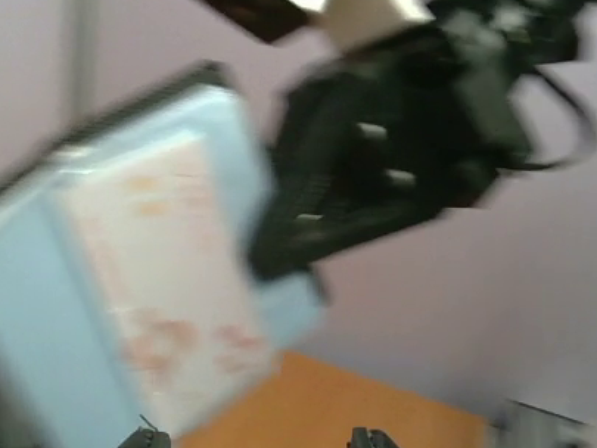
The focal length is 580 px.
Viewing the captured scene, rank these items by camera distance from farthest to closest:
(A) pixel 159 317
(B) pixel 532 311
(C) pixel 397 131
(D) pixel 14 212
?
(B) pixel 532 311
(C) pixel 397 131
(A) pixel 159 317
(D) pixel 14 212

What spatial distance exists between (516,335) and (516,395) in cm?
8.8

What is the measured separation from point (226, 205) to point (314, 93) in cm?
6.4

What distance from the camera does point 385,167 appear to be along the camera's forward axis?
0.709ft

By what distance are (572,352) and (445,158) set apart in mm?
631

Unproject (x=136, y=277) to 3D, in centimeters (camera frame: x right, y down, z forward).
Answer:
(-5.0, 1.6, 17.3)

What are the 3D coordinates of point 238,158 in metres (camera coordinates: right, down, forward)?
(-0.021, -0.022, 0.195)

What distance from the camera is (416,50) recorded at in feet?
0.685

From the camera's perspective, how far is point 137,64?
2.757 feet

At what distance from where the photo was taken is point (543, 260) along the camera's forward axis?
0.726 meters

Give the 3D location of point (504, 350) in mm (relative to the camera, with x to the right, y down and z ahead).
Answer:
(269, 166, 768)

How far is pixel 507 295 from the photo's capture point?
750 mm

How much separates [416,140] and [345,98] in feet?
0.101

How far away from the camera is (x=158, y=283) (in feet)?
0.582

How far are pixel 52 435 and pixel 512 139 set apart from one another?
176 millimetres

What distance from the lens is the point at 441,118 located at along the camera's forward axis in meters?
0.213

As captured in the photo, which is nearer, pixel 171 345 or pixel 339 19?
pixel 171 345

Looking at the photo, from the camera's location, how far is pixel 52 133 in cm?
85.2

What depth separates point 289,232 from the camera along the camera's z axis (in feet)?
0.670

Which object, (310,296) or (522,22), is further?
(522,22)

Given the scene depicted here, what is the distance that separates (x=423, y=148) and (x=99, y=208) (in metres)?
0.117

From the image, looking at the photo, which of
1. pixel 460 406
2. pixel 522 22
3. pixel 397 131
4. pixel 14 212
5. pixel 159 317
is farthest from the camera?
pixel 460 406

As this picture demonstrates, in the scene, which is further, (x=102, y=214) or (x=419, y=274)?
(x=419, y=274)
